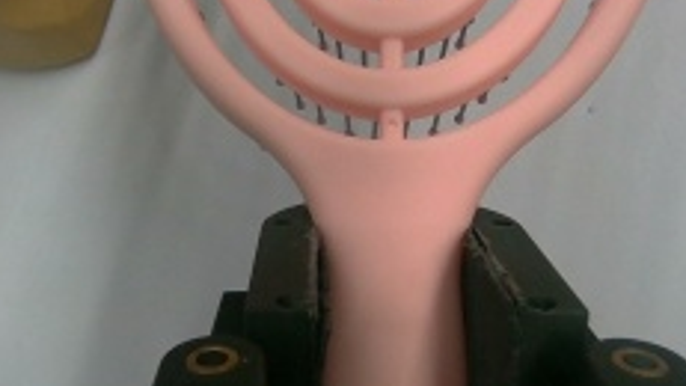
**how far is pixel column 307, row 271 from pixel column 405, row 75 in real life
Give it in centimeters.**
Looks like 2.7 cm.

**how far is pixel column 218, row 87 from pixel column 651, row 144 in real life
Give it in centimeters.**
Looks like 13.5 cm.

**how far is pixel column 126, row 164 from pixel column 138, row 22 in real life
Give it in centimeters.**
Looks like 4.5 cm.

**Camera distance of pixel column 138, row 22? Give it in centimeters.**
That's 20.0 cm.

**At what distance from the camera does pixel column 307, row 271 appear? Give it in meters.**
0.074 m.

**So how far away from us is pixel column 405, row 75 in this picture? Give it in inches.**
Depth: 3.1 in.

